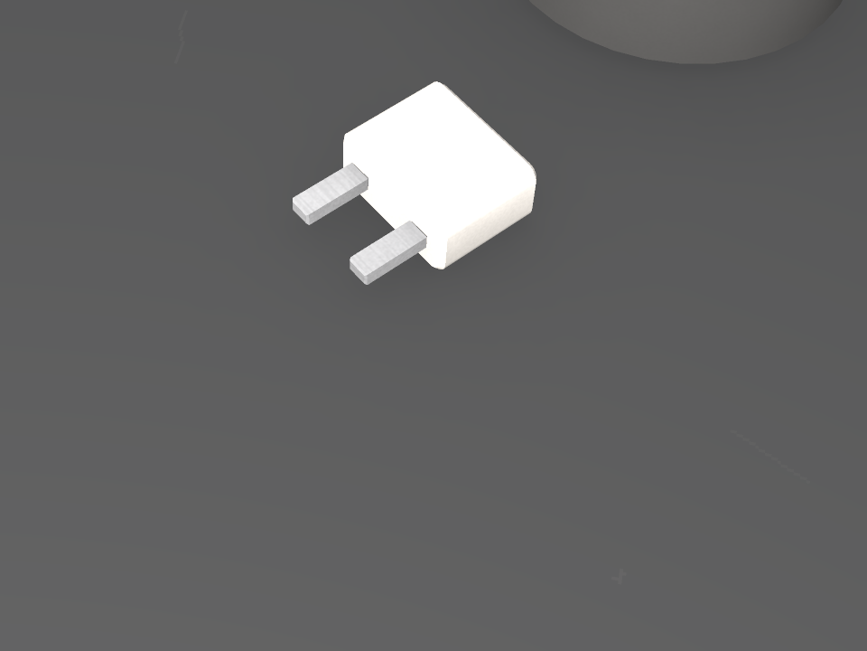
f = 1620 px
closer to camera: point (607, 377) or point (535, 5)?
Point (607, 377)
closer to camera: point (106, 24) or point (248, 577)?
Point (248, 577)
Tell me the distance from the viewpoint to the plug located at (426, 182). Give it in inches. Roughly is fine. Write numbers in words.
Fifteen inches
